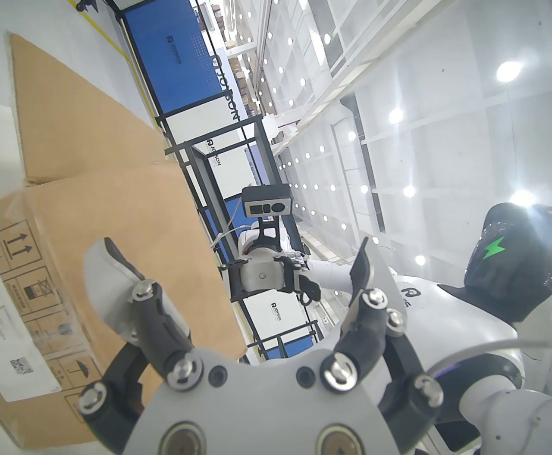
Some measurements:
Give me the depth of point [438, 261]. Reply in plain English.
Approximately 4.26 m.

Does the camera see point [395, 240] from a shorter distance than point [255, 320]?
No.

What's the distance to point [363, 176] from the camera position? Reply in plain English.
Roughly 5.05 m from the viewpoint.

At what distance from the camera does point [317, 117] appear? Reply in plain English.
5.50 m or so.

